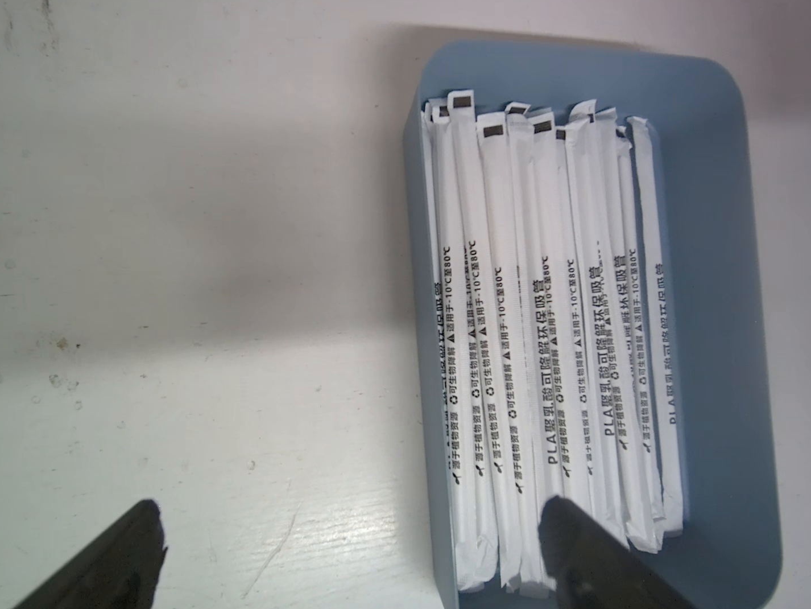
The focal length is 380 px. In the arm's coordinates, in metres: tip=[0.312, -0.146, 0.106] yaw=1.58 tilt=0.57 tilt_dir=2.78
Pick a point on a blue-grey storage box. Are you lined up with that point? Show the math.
Blue-grey storage box: pixel (721, 564)
Spot straight below the gripper: (318, 421)
Offset right in the picture ~ 0.226 m
Offset up in the picture ~ -0.083 m
Picture right, in the arm's axes = (cos(yaw), sin(yaw)) = (cos(1.58), sin(1.58)) = (-0.009, 1.000)
Picture up, in the arm's axes = (-sin(yaw), cos(yaw)) = (-1.000, -0.009)
Move = offset right * picture right + offset up * picture up = 0.226 * (-0.009, 1.000) + (-0.083) * (-1.000, -0.009) = (0.081, 0.227) m
Target = tip + move = (0.312, -0.146) + (0.081, 0.227) = (0.393, 0.081) m
Length of the move = sqrt(0.081**2 + 0.227**2) = 0.241 m
Lined up (within 0.02 m)? 0.241 >= 0.02, so no
